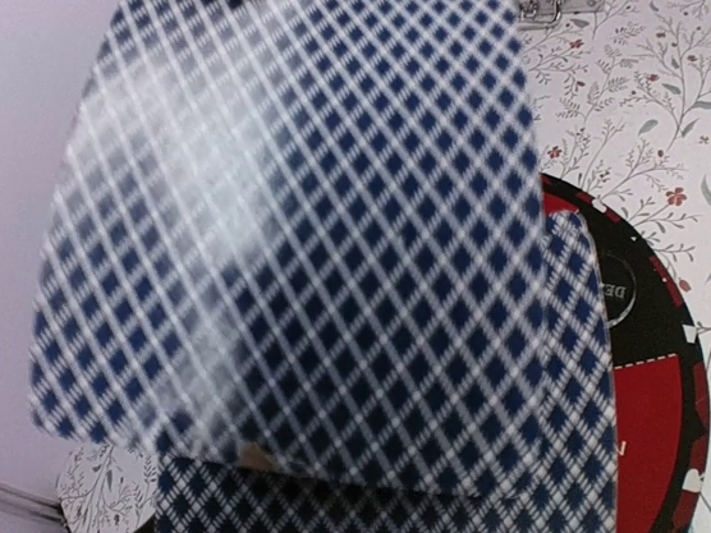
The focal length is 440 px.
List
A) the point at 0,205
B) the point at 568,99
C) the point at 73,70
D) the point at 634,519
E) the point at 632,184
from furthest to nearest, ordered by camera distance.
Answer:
the point at 73,70, the point at 0,205, the point at 568,99, the point at 632,184, the point at 634,519

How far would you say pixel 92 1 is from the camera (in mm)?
432

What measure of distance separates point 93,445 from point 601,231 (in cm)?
65.4

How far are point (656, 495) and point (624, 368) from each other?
3.35 inches

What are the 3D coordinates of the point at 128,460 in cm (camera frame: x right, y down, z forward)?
(-27.4, 24.1, 44.9)

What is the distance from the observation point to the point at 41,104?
0.42 metres

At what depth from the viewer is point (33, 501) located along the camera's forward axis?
0.47m

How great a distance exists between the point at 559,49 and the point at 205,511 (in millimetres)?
544

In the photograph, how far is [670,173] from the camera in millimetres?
286

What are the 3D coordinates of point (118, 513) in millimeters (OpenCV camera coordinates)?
(-278, 299, 410)

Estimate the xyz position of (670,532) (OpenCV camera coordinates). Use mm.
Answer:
(180, 154, 173)

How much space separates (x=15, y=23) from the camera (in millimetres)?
370

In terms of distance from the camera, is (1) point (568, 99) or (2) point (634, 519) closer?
(2) point (634, 519)

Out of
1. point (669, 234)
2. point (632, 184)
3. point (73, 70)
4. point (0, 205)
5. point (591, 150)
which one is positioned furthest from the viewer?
point (73, 70)

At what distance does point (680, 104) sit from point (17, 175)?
738 mm

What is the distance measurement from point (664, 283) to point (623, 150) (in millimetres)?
134

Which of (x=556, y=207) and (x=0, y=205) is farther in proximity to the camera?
(x=0, y=205)

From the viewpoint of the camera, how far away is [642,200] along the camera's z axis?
29.1 centimetres

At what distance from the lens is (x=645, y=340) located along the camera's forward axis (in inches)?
9.52

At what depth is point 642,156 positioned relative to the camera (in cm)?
30.8

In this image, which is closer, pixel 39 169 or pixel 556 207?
pixel 556 207

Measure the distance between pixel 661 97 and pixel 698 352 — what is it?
0.25 meters

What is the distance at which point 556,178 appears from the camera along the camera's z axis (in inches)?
13.65
